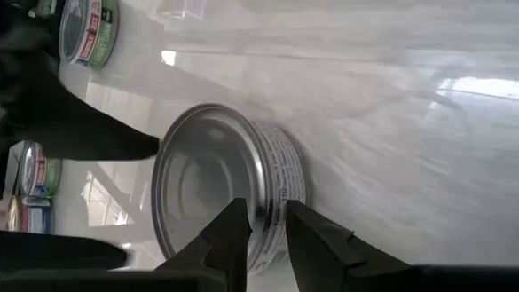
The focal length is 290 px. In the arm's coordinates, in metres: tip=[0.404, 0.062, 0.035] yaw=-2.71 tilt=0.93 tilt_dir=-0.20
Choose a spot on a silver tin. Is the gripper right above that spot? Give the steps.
Silver tin: at (228, 159)
Going straight down, the gripper lands at: (269, 209)
Offset right in the picture ~ -0.019 m
Offset up in the picture ~ 0.021 m
Picture right, in the arm's axes = (cos(yaw), sin(yaw)) = (cos(-2.71), sin(-2.71)) = (-0.908, -0.418)
Picture up, in the arm's axes = (-sin(yaw), cos(yaw)) = (0.418, -0.908)
Move = offset right * picture right + offset up * picture up = -0.019 * (-0.908, -0.418) + 0.021 * (0.418, -0.908) = (0.026, -0.011) m
Goal = tip + move = (0.404, 0.062) + (0.026, -0.011) = (0.430, 0.051) m
Length of the move = sqrt(0.026**2 + (-0.011)**2) = 0.028 m
Lined up (within 0.02 m)? 0.028 >= 0.02, so no
